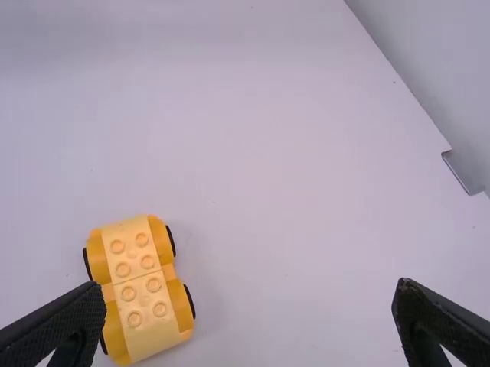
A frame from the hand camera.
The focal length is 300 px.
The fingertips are 15.3 centimeters off the table.
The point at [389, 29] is 1.7 centimeters above the table.
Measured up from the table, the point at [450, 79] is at 3.8 centimeters.
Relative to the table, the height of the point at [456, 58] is 5.9 centimeters.
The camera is 24.9 centimeters above the table.
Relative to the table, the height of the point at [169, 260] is 2.4 centimeters.
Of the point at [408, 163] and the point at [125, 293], the point at [408, 163] is lower.
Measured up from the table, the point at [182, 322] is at 3.2 centimeters.
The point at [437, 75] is 2.9 centimeters above the table.
